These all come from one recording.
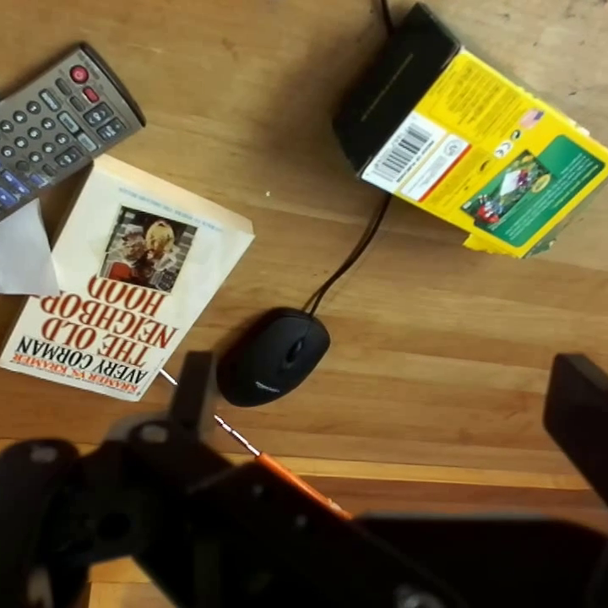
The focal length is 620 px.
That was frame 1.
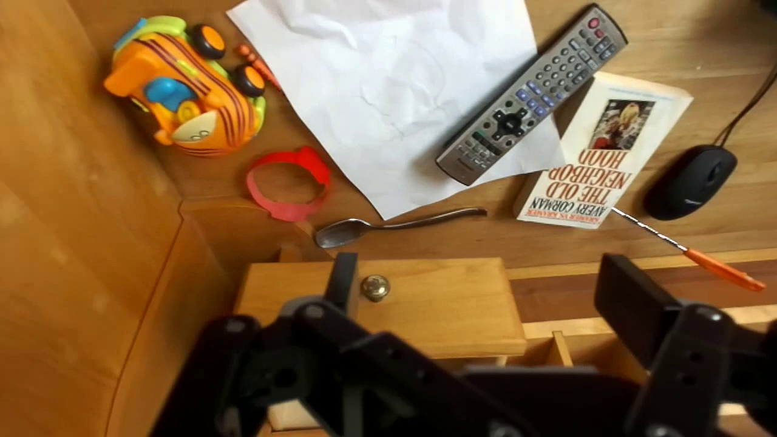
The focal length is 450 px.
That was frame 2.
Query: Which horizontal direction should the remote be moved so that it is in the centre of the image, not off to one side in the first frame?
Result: right
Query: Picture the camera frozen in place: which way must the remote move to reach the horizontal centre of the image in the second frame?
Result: left
